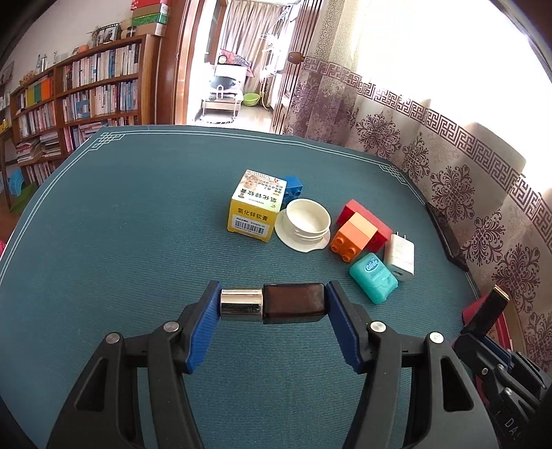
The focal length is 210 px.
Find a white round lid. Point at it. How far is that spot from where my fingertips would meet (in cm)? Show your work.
Where the fingertips would meet: at (272, 286), depth ≈ 13.1 cm
White round lid: at (305, 225), depth ≈ 21.9 cm
Ahead = object depth - fingertip depth = 21.9 - 13.1 = 8.8 cm
Right of the fingertips ≈ 3.4 cm
Down from the fingertips ≈ -4.1 cm
Straight-line distance = √(ahead² + right² + down²) = √(8.8² + 3.4² + (-4.1)²) = 10.3 cm
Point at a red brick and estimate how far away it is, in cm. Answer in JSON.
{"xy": [379, 235], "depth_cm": 21.4}
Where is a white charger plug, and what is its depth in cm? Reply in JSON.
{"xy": [400, 254], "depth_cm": 21.1}
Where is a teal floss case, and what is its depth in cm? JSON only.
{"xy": [373, 276], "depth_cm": 19.1}
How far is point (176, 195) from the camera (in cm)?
23.4
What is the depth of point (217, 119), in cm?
288.8
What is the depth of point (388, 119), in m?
0.46
